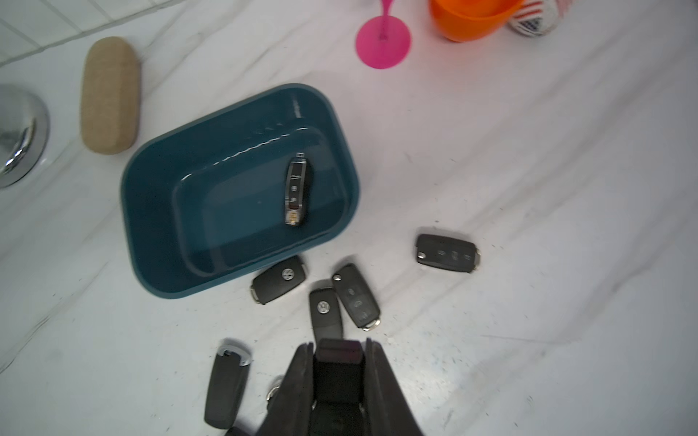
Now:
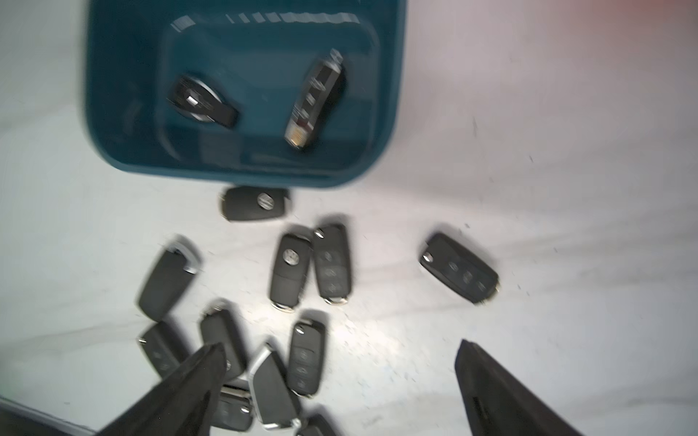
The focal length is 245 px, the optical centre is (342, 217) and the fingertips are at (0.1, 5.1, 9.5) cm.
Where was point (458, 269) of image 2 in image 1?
[445, 253]
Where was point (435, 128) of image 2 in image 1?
[384, 167]
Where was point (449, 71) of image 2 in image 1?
[375, 130]
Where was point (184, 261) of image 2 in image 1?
[238, 357]
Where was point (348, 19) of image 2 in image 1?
[298, 130]
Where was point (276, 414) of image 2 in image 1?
out of view
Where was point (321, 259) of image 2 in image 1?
[347, 296]
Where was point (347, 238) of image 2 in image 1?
[358, 271]
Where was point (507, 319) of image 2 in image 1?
[500, 273]
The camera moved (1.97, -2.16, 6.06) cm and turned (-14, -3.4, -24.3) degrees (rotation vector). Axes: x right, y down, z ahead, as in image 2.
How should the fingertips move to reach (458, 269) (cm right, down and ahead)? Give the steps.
Same point in image 1: (445, 253)
Lens distortion: small
Without the rotation = (445, 253) rotated by (14, 3.4, 24.3) degrees = (447, 237)
Shift in y = 237 - 269 = -32 px
Pixels from centre = 237 - 217 = 20 px
Depth = (focal length * move down - pixels from centre * move ahead) / shift = (245 * (-2.16) - 20 * 6.06) / (-32) = (-529.2 - 121.2) / (-32) = -650.4 / (-32) = 20.3 cm
Right of the camera: about 9.6 cm
Down from the camera: about 4.0 cm
Offset = (right, down, depth) - fingertips = (9.6, 4.0, 20.3) - (0.1, 5.1, 9.5) = (9.5, -1.1, 10.8) cm
If I closed now, would that point be between the fingertips? no
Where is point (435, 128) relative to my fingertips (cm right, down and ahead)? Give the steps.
Same point in image 1: (384, 167)
Lens distortion: small
Without the rotation = (384, 167) rotated by (14, 3.4, 24.3) degrees = (434, 129)
Shift in x = 434 - 435 = -1 px, too small to triangulate
Depth: about 22.2 cm
Right of the camera: about 8.4 cm
Down from the camera: about -7.6 cm
Offset = (right, down, depth) - fingertips = (8.4, -7.6, 22.2) - (0.1, 5.1, 9.5) = (8.3, -12.7, 12.7) cm
If I closed now, would that point be between the fingertips? no
